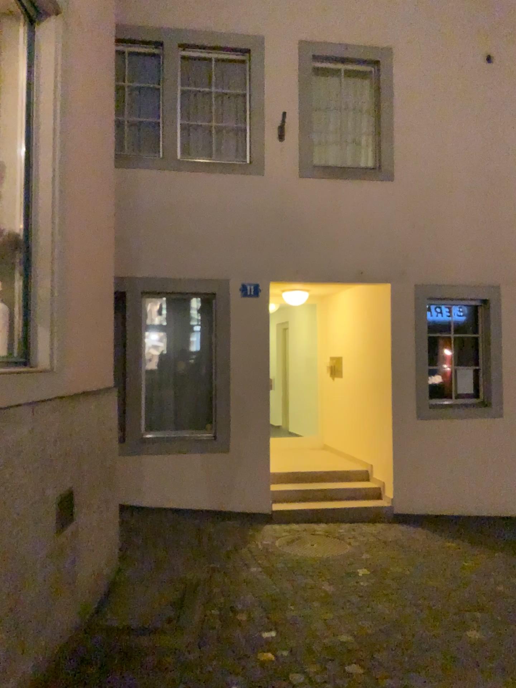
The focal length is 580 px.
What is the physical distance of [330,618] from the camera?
3615mm

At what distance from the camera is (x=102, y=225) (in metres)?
4.28

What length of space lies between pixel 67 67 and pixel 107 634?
11.0 feet

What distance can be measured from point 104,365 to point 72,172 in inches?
56.5

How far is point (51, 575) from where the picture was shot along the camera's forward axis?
9.59 ft

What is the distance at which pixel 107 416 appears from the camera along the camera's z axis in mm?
4414

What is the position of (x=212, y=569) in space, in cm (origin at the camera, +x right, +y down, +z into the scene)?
(-35, 181, 447)

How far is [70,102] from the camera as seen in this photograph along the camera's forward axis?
11.8ft

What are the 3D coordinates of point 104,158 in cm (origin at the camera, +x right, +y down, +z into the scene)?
(-113, -133, 429)

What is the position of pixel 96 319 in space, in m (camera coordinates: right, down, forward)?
(-1.14, -0.12, 4.10)

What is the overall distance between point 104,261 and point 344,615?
118 inches

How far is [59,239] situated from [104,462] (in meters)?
1.82

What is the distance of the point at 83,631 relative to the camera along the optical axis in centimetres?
337

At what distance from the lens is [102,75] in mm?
4121

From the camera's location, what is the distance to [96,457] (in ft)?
13.1

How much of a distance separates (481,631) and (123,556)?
2690 millimetres

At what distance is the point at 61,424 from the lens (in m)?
3.17
